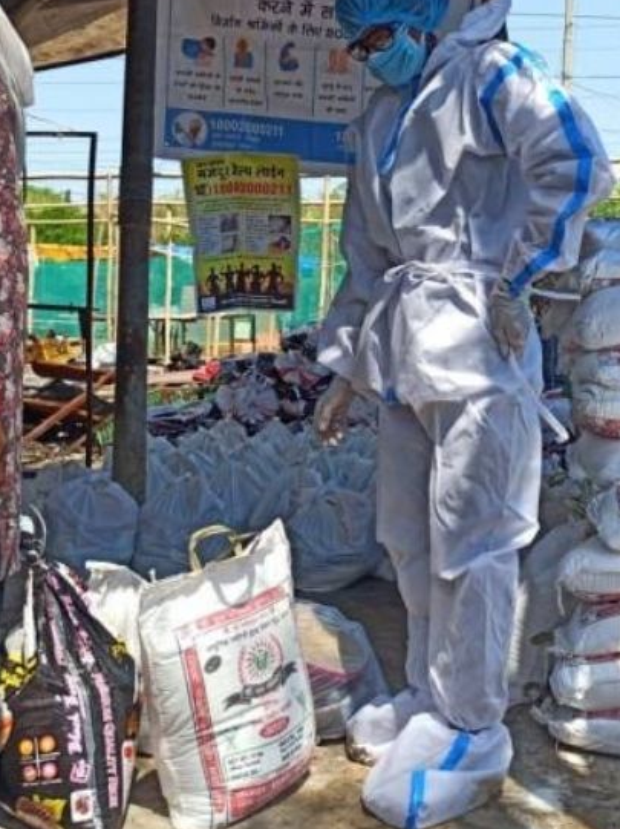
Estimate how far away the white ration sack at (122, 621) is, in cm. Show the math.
Edge pixels: (143, 579), (140, 694)
Physical size: about 26.4 cm
Size in the image = sqrt((143 - 140)^2 + (694 - 579)^2) = 115 px
Focal length: about 1240 px
Depth = focal length * physical size / size in the image = 1240 * 26.4 / 115 = 284.7 cm
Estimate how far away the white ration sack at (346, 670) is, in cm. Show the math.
Edge pixels: (312, 600), (338, 741)
Physical size: about 37.7 cm
Size in the image = sqrt((338 - 312)^2 + (741 - 600)^2) = 143 px
Depth = focal length * physical size / size in the image = 1240 * 37.7 / 143 = 326.9 cm
